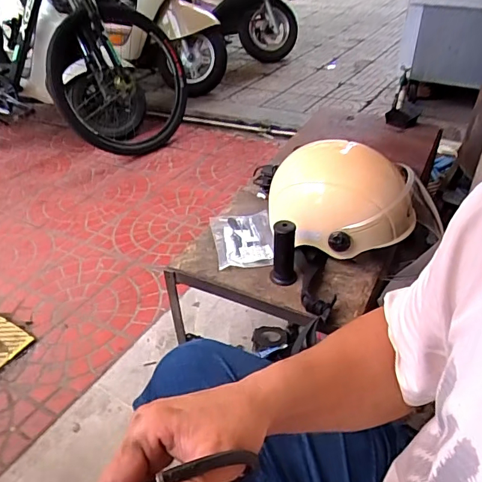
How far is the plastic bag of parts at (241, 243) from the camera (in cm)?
84.0
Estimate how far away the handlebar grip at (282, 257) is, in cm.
72.1
